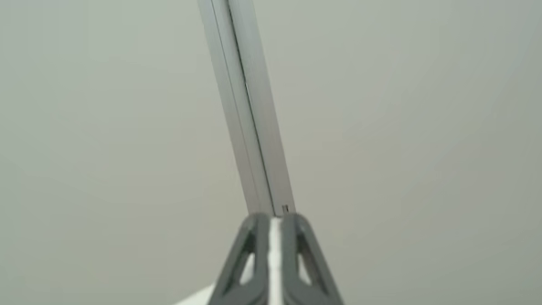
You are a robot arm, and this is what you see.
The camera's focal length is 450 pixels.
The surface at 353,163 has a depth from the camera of 61.6 cm.
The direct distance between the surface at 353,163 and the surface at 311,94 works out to 11.0 cm.
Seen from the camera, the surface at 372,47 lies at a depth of 59.1 cm.
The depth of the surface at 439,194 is 60.0 cm.
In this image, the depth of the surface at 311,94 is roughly 61.4 cm.
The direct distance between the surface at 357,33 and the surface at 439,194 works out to 24.0 cm.
